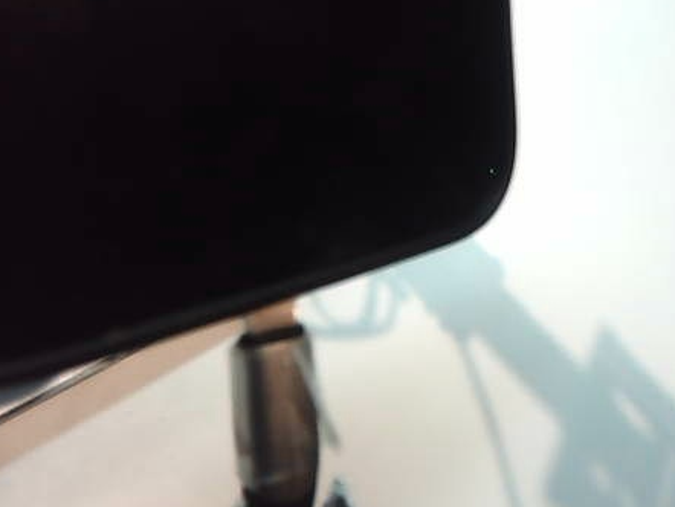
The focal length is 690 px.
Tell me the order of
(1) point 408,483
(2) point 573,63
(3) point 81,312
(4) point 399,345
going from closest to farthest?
(3) point 81,312 → (1) point 408,483 → (4) point 399,345 → (2) point 573,63

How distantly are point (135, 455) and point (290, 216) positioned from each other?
0.161 meters

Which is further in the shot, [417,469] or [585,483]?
[585,483]

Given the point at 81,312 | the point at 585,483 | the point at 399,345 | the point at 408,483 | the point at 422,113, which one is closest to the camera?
the point at 81,312

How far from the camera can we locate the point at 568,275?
14.23 inches

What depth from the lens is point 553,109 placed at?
41.8 cm

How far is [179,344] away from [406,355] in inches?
3.76

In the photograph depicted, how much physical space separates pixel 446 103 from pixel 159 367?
0.550 ft

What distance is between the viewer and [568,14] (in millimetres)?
478

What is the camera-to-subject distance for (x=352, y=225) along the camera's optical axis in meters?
0.079

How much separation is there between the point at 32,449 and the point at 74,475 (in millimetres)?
13

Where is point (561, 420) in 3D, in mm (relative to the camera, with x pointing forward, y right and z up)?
(316, 102, -76)

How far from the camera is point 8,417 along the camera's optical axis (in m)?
0.187

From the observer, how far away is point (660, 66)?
1.733 feet

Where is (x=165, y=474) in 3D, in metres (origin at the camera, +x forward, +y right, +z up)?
(0.214, -0.052, -0.066)

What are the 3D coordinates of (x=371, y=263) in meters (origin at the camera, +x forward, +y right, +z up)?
(0.081, 0.004, -0.001)

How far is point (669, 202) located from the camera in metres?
0.451

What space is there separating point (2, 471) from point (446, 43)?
0.566 ft

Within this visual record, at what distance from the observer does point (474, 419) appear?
28.8 cm

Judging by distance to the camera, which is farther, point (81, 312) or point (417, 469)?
point (417, 469)

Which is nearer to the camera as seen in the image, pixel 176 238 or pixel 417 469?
pixel 176 238

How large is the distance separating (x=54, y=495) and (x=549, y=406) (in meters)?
0.210

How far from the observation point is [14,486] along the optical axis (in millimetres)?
192
